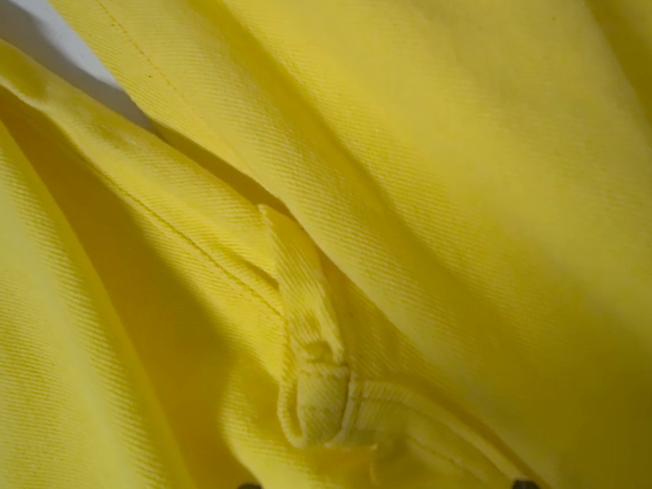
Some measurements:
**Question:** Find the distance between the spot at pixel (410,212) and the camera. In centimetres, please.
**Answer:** 12.3 cm.

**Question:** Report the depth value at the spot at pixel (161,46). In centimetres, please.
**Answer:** 15.4 cm.

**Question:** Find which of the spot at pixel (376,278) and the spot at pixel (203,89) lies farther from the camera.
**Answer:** The spot at pixel (203,89).

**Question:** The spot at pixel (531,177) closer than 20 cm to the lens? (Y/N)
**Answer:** Y.

